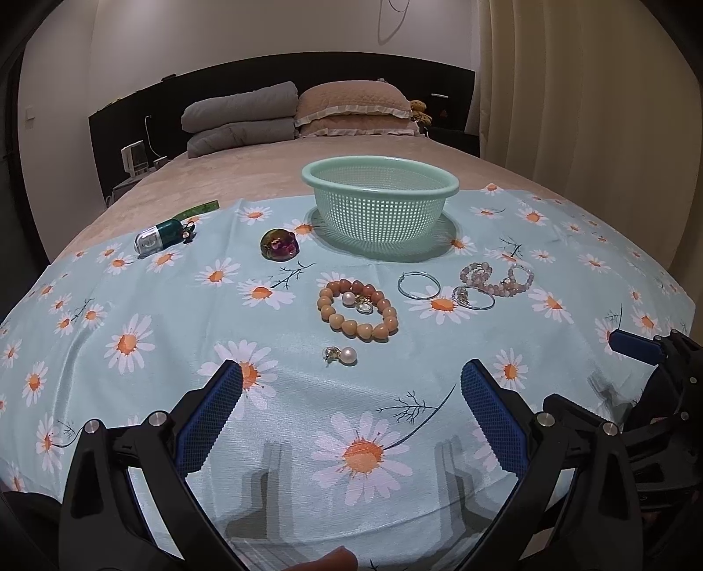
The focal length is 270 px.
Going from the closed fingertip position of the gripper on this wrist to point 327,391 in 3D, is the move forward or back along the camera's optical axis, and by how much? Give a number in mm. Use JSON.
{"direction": "forward", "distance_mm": 41}

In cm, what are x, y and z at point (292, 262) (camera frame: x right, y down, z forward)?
(-6.6, -2.7, 30.1)

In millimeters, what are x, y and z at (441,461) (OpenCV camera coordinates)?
(56, 108, 135)

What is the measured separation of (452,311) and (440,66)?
209.3 centimetres

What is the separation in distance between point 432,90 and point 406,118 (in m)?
0.608

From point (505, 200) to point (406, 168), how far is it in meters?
0.229

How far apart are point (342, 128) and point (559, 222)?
1259 millimetres

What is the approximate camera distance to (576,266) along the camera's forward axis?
29.4cm

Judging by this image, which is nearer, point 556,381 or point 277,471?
point 277,471

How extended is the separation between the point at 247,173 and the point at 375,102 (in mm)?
1009

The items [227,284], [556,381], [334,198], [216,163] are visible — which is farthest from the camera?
[216,163]

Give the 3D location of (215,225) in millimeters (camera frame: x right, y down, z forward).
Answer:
(-211, -94, 379)

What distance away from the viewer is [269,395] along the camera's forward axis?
0.167 metres

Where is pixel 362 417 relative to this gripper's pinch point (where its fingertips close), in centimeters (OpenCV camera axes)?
(0.7, 4.9, 2.8)

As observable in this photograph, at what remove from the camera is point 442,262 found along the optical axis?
302 millimetres

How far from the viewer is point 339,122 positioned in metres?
1.294

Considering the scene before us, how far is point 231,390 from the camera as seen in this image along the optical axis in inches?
3.84

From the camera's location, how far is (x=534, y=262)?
306 mm

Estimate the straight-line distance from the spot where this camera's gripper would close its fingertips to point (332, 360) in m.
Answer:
0.064

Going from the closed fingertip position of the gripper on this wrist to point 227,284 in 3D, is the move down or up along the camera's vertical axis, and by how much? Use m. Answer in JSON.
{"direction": "up", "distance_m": 0.036}

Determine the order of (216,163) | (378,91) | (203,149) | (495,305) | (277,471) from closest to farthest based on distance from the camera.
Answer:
(277,471) → (495,305) → (216,163) → (203,149) → (378,91)

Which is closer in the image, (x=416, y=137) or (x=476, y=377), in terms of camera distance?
(x=476, y=377)

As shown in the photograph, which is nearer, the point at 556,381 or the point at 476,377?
the point at 476,377

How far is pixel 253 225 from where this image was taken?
1.203ft

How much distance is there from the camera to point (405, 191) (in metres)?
0.259

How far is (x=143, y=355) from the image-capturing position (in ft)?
0.590

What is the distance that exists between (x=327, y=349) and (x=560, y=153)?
1.489 metres
